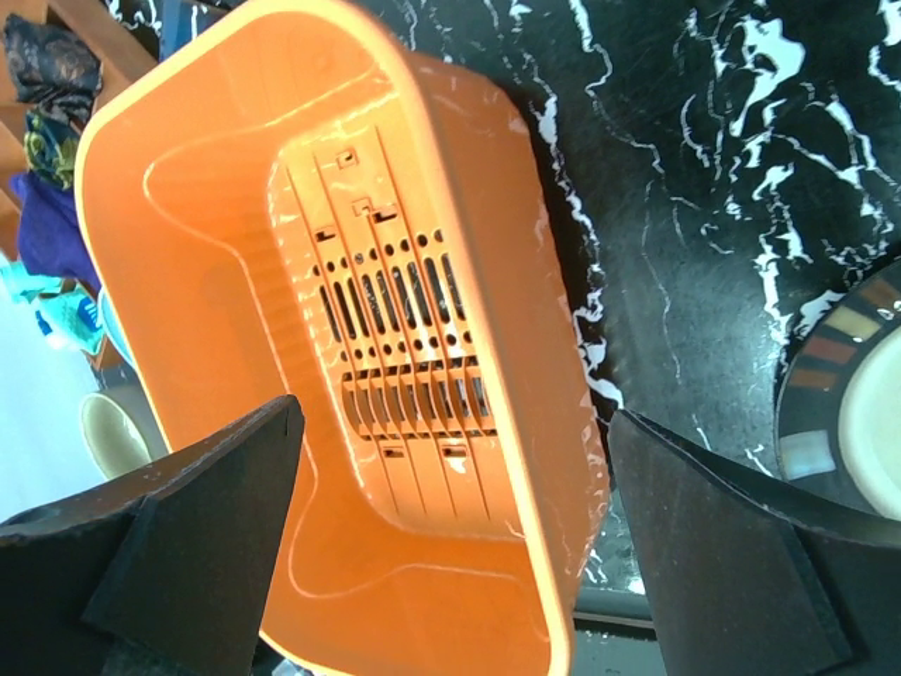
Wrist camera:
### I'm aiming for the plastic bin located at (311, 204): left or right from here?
left

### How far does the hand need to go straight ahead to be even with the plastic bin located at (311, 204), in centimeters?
28 centimeters

